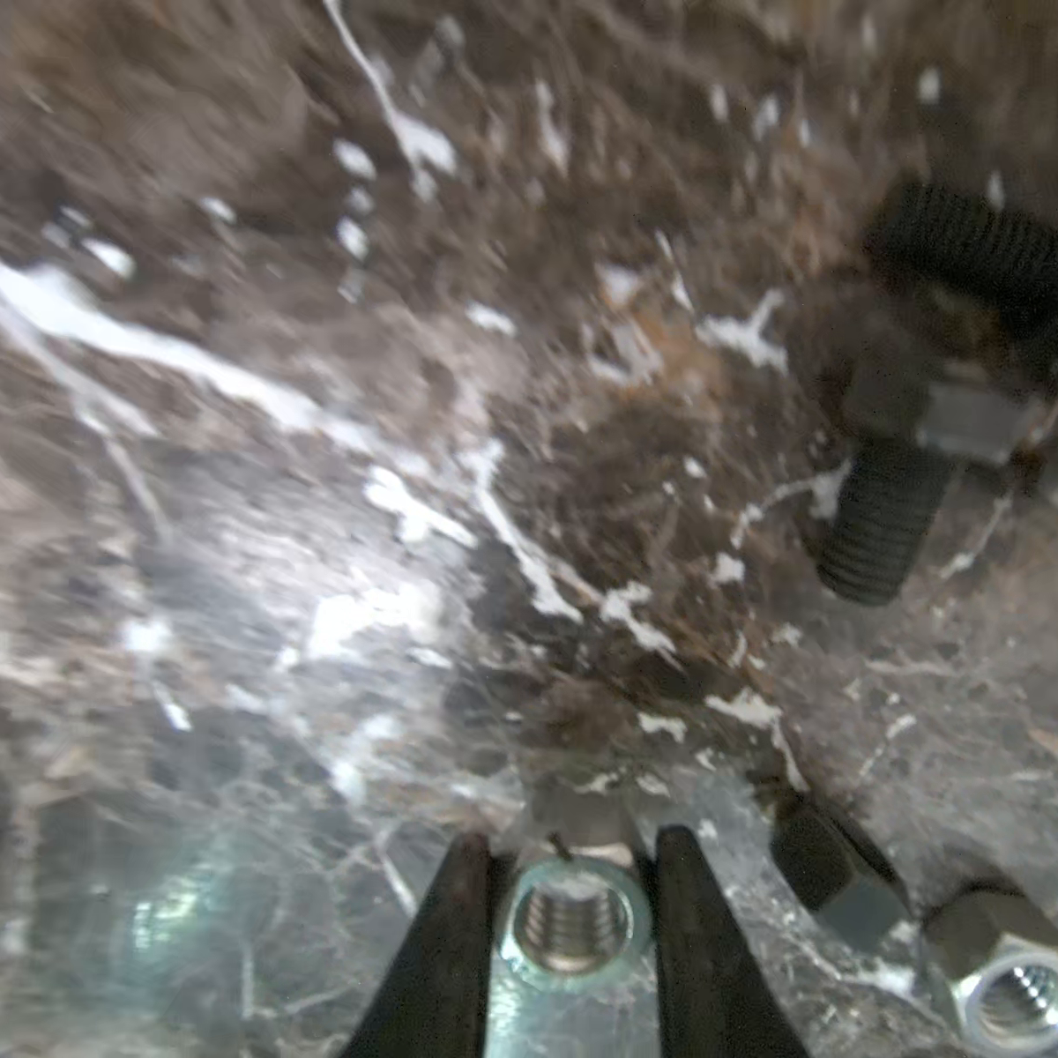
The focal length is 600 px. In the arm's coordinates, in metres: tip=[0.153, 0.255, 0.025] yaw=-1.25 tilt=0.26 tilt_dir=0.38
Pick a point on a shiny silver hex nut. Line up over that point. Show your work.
Shiny silver hex nut: pixel (574, 920)
Where the gripper would land: (577, 864)
Error right in the picture ~ 0.000 m
Error up in the picture ~ -0.004 m
Picture right, in the arm's axes = (cos(yaw), sin(yaw)) = (cos(-1.25), sin(-1.25)) = (0.315, -0.949)
Picture up, in the arm's axes = (-sin(yaw), cos(yaw)) = (0.949, 0.315)
Move = error right * picture right + error up * picture up = 0.000 * (0.315, -0.949) + (-0.004) * (0.949, 0.315) = (-0.004, -0.001) m
Goal = tip + move = (0.153, 0.255) + (-0.004, -0.001) = (0.149, 0.254) m
Length of the move = sqrt((-0.004)**2 + (-0.001)**2) = 0.004 m
Lined up already (within 0.02 m)? 0.004 < 0.02, so yes
